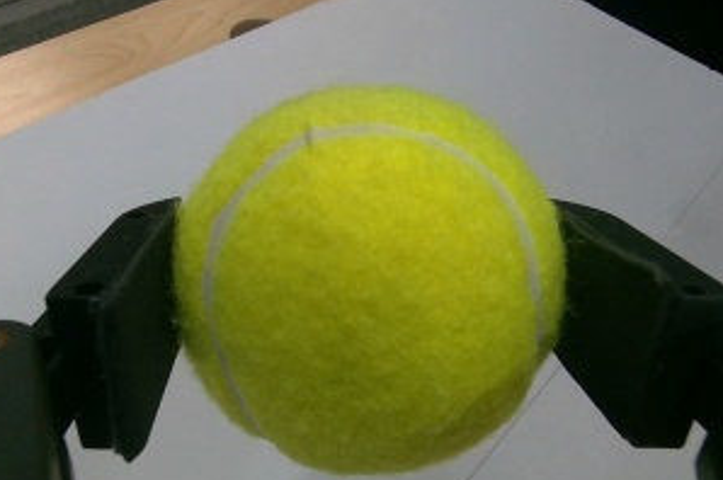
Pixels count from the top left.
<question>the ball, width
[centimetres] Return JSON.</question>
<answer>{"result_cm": 6.8}</answer>
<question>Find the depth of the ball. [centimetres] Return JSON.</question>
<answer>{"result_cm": 7.7}</answer>
